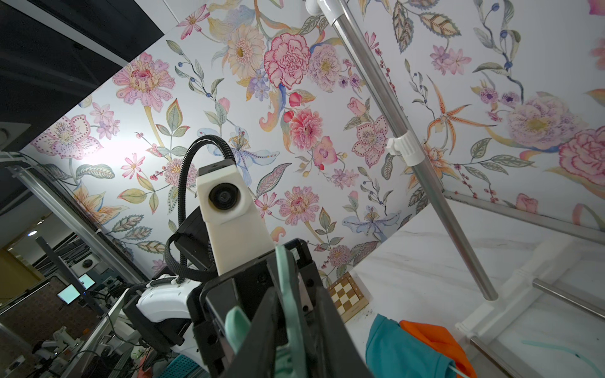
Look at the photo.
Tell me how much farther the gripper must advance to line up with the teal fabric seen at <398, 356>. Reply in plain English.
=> The gripper's remaining advance to be level with the teal fabric seen at <398, 356> is 136 mm.
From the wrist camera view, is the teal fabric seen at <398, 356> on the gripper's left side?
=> No.
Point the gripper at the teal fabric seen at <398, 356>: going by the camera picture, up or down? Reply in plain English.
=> Seen from the hand camera, aiming at the teal fabric seen at <398, 356> calls for a shift down.
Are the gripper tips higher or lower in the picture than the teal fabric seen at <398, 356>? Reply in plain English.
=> In the picture, the gripper tips appear higher than the teal fabric seen at <398, 356>.
